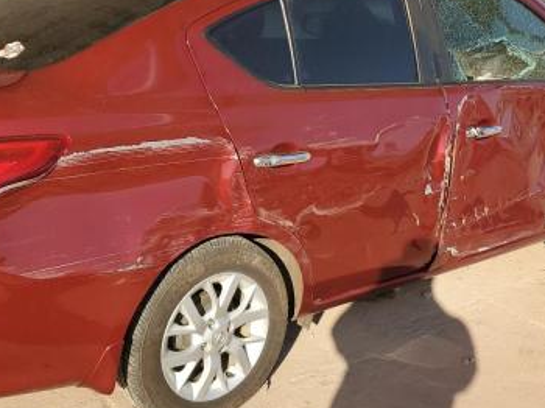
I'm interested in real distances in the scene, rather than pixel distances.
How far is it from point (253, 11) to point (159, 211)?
79 cm

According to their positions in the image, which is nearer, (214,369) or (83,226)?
(83,226)

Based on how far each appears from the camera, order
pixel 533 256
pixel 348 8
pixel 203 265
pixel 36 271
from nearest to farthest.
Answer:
pixel 36 271, pixel 203 265, pixel 348 8, pixel 533 256

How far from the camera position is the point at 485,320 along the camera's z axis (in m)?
3.76

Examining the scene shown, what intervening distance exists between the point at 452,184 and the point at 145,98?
1.45 meters

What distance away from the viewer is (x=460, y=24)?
10.9ft

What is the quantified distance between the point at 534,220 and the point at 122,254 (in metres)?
2.23

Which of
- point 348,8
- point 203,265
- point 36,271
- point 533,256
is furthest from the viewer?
point 533,256

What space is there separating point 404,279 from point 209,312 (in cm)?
97

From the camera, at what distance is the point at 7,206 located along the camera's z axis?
2055 millimetres

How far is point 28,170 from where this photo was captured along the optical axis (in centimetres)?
207

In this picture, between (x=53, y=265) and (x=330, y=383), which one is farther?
(x=330, y=383)

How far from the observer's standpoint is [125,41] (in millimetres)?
2380

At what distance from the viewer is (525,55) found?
364 cm

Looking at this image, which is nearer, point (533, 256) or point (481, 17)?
point (481, 17)

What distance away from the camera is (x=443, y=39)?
10.6ft

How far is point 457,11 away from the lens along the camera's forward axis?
3331mm

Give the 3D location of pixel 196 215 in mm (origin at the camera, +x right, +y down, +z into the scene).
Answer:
(-236, 36, 2437)

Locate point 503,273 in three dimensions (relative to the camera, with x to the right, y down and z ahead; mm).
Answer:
(1222, 365, 4297)

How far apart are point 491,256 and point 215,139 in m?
1.71

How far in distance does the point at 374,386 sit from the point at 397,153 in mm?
922

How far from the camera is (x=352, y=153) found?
111 inches

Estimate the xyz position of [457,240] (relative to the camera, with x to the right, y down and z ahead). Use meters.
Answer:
(0.77, 0.15, 3.38)
